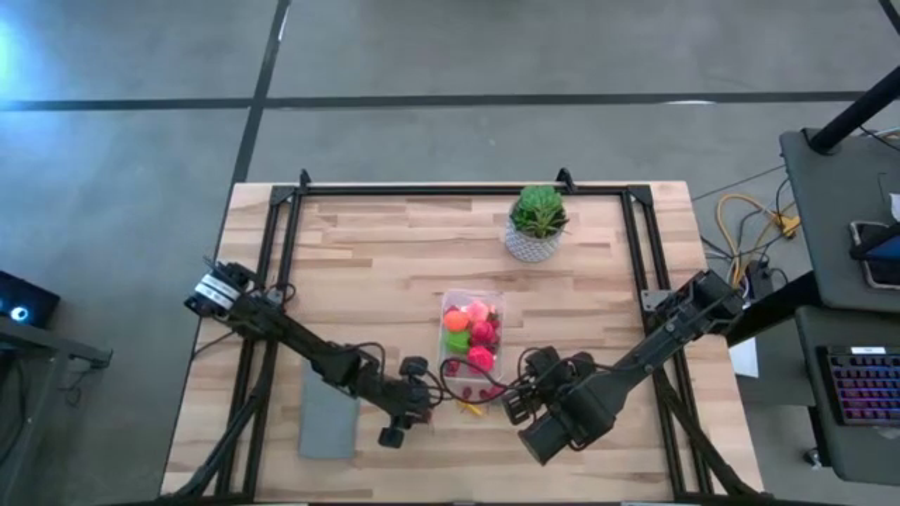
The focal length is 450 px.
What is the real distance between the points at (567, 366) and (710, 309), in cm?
25.9
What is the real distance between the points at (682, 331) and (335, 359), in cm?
55.5
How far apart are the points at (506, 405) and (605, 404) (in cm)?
20.0
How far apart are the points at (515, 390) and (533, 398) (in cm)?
3.7
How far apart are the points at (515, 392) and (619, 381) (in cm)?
20.7
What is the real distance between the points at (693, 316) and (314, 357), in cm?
59.0
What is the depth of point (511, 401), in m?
0.773
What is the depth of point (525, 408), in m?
0.780
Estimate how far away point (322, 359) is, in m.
0.771
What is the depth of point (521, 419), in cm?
77.9
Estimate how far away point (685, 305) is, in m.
0.625
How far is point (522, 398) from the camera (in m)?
0.778
